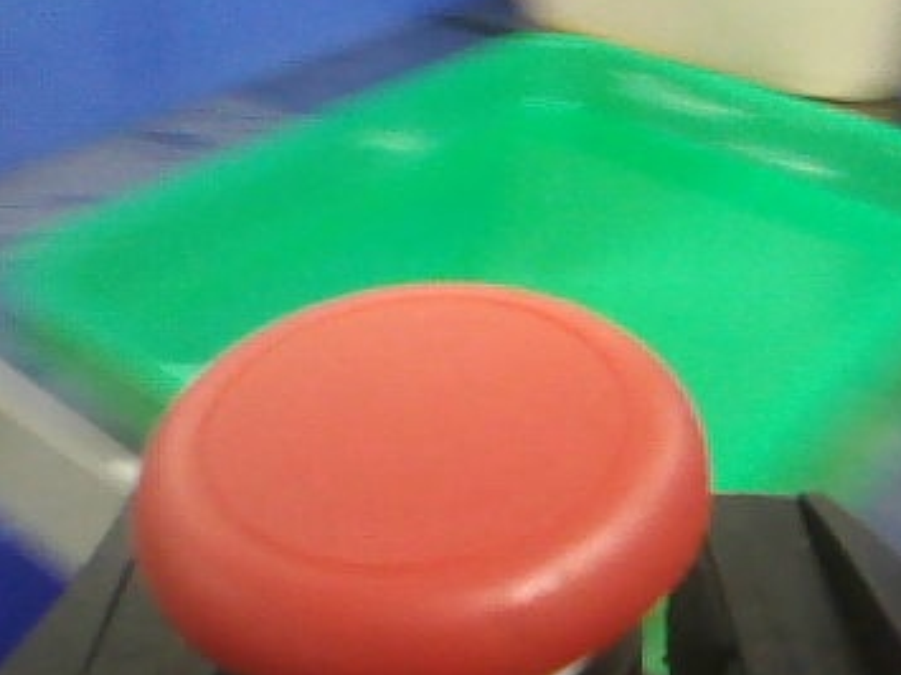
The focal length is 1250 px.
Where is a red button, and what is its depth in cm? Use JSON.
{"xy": [425, 493], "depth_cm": 8.4}
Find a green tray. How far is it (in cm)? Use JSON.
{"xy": [798, 252], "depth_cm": 50.8}
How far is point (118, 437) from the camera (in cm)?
36.7
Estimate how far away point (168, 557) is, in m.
0.08
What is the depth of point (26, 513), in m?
0.37
